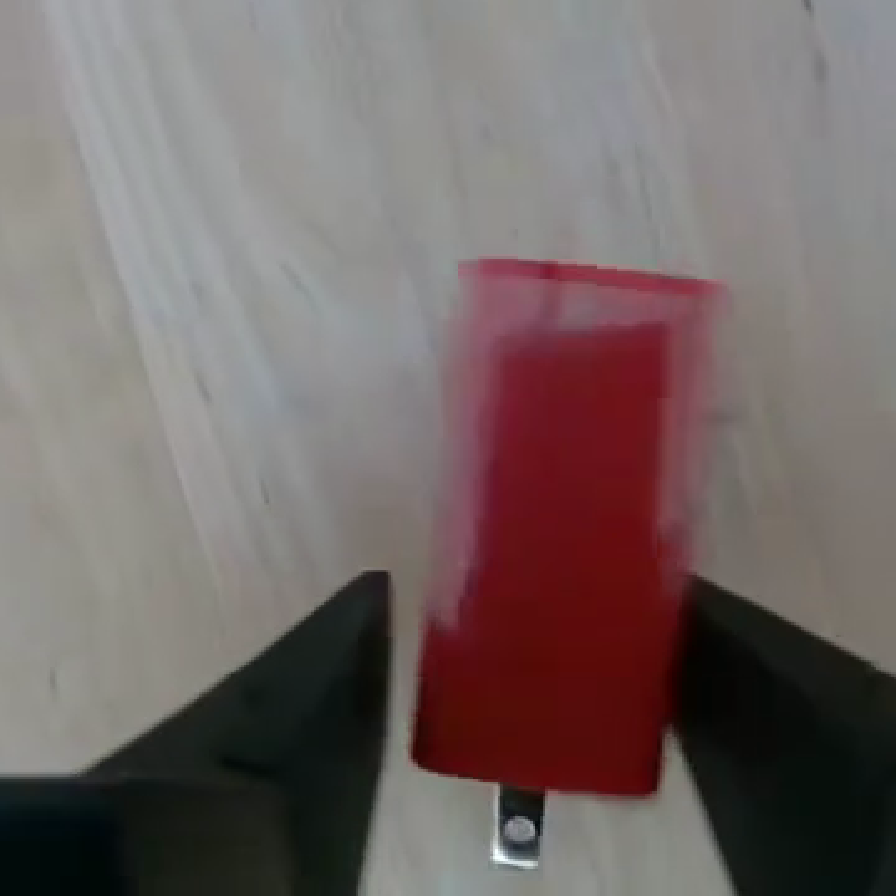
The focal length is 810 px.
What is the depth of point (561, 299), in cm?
8.6
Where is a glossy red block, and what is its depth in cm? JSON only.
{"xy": [583, 339], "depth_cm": 8.6}
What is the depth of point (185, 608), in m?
0.13
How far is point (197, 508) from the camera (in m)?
0.13
